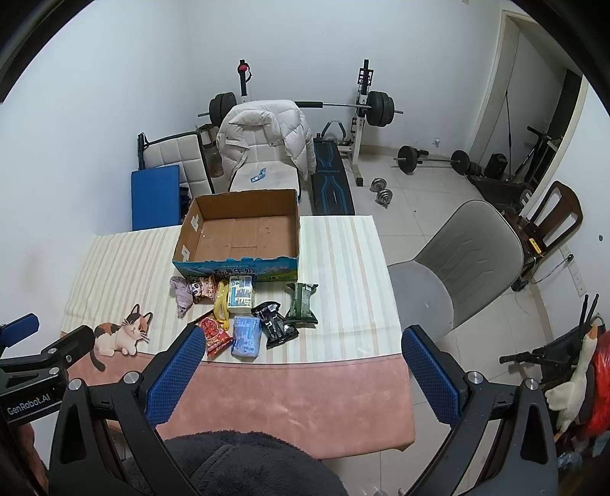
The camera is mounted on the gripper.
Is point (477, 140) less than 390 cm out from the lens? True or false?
true

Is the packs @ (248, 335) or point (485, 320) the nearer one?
The packs @ (248, 335) sits closer.

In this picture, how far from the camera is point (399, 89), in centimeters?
Its depth is about 157.6 cm.

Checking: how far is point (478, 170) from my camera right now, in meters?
About 2.026 m.

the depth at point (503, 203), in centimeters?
I'd say 182.5 cm.

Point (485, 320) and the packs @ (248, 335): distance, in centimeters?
Straight line: 153.2 cm.

